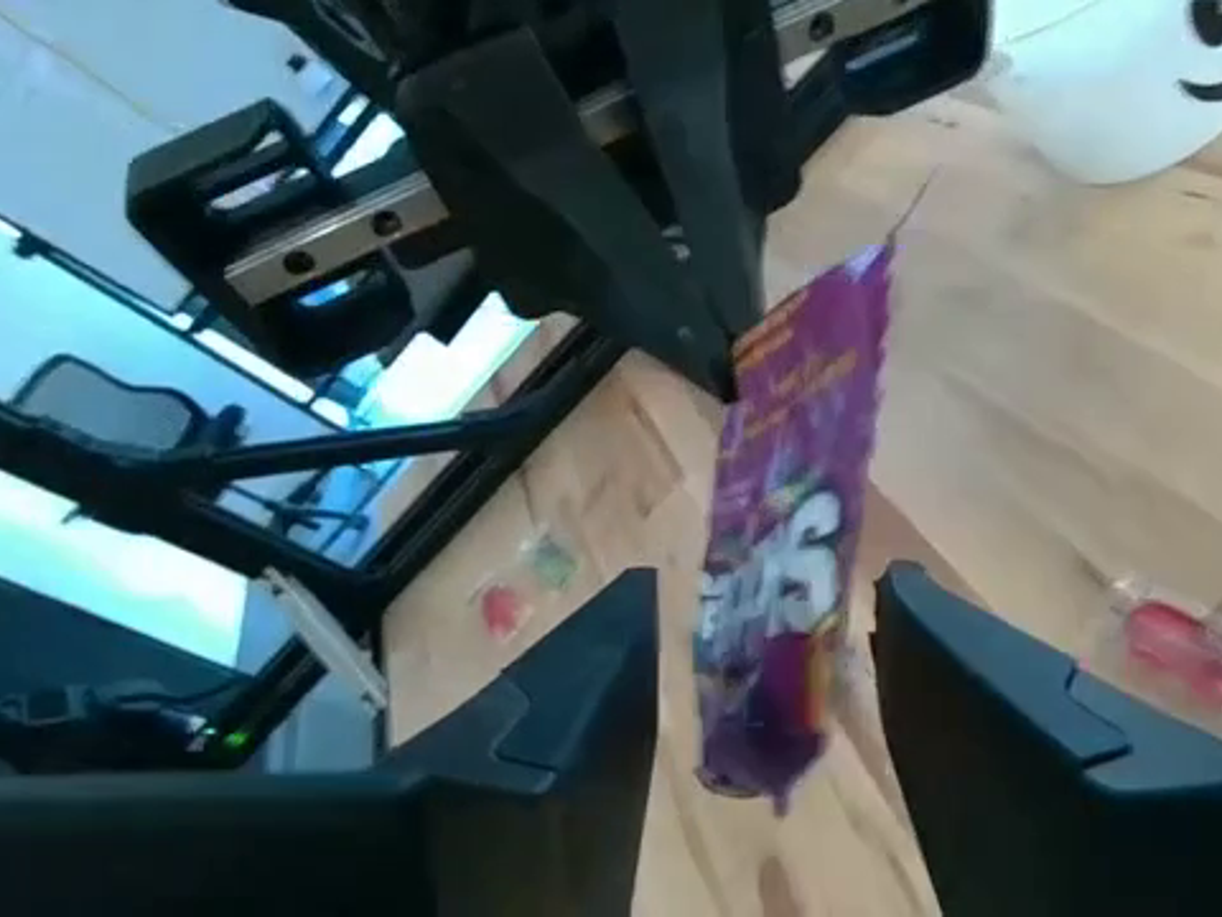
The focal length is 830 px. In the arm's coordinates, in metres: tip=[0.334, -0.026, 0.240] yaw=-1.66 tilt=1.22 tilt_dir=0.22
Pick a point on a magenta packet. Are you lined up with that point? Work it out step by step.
Magenta packet: at (798, 431)
Going straight down, the gripper lands at: (777, 599)
Offset right in the image: about 0.014 m
Offset up in the image: about 0.013 m
Image right, in the arm's axes = (cos(yaw), sin(yaw)) = (cos(-1.66), sin(-1.66)) = (-0.089, -0.996)
Image up, in the arm's axes = (-sin(yaw), cos(yaw)) = (0.996, -0.089)
Move = offset right * image right + offset up * image up = 0.014 * (-0.089, -0.996) + 0.013 * (0.996, -0.089) = (0.012, -0.015) m
Target = tip + move = (0.334, -0.026) + (0.012, -0.015) = (0.346, -0.041) m
Length of the move = sqrt(0.012^2 + (-0.015)^2) = 0.019 m
Lined up (within 0.02 m)? 0.019 < 0.02, so yes
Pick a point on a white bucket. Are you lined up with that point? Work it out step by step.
White bucket: at (1126, 75)
Going straight down, the gripper lands at: (777, 599)
Offset right in the image: about 0.101 m
Offset up in the image: about 0.325 m
Image right, in the arm's axes = (cos(yaw), sin(yaw)) = (cos(-1.66), sin(-1.66)) = (-0.089, -0.996)
Image up, in the arm's axes = (-sin(yaw), cos(yaw)) = (0.996, -0.089)
Move = offset right * image right + offset up * image up = 0.101 * (-0.089, -0.996) + 0.325 * (0.996, -0.089) = (0.315, -0.130) m
Target = tip + move = (0.334, -0.026) + (0.315, -0.130) = (0.649, -0.156) m
Length of the move = sqrt(0.315^2 + (-0.130)^2) = 0.341 m
Lined up (within 0.02 m)? 0.341 >= 0.02, so no
